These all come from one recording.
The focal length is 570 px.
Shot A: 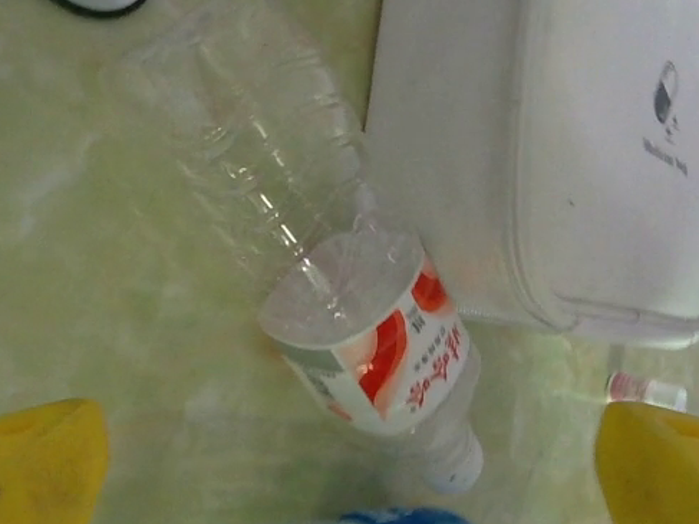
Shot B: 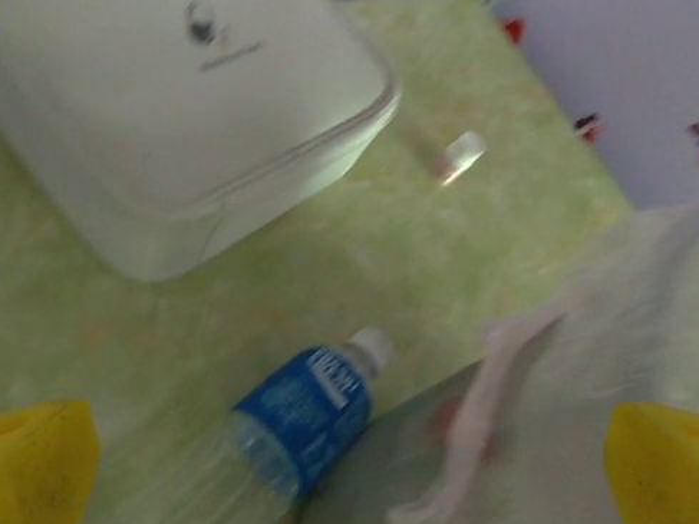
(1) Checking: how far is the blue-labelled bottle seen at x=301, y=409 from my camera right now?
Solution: About 0.324m.
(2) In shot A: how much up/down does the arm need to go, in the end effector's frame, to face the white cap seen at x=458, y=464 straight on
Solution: Down: 0.145m.
